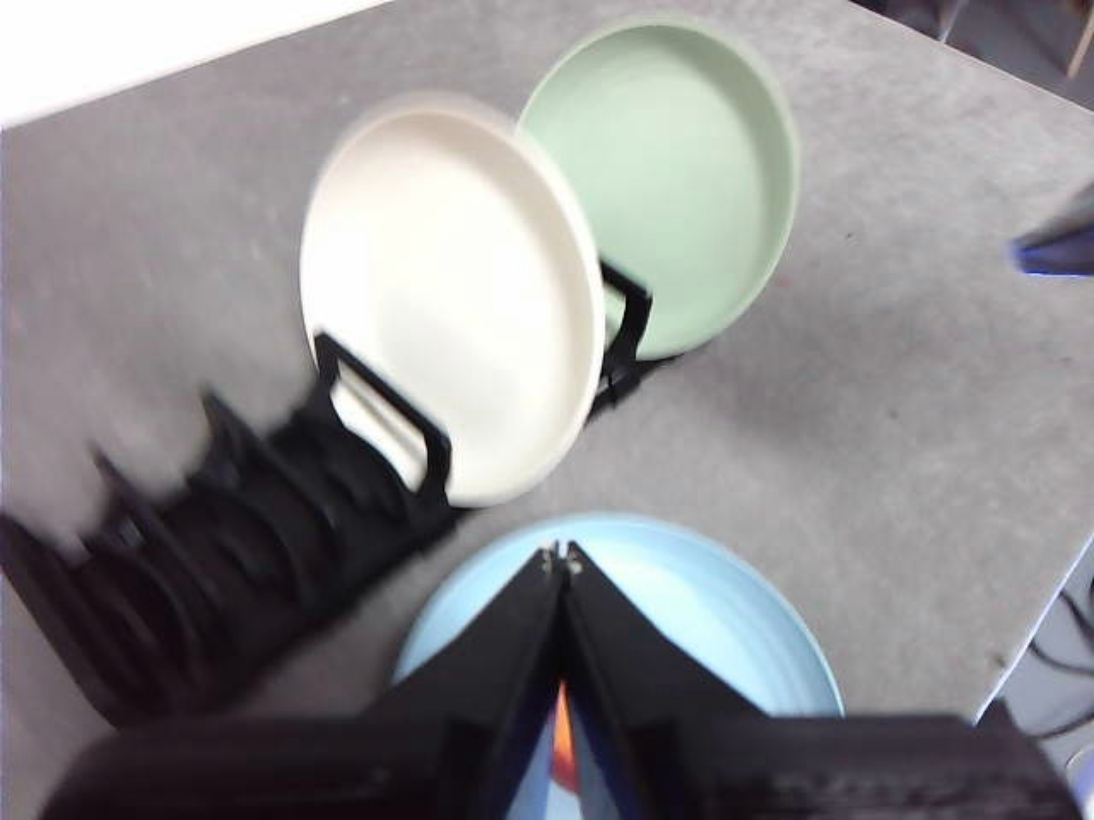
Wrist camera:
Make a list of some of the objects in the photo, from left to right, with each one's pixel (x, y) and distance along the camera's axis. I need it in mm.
1. black dish rack: [176, 603], 361 mm
2. white plate: [443, 248], 413 mm
3. green plate: [679, 151], 480 mm
4. light blue plate: [705, 598], 404 mm

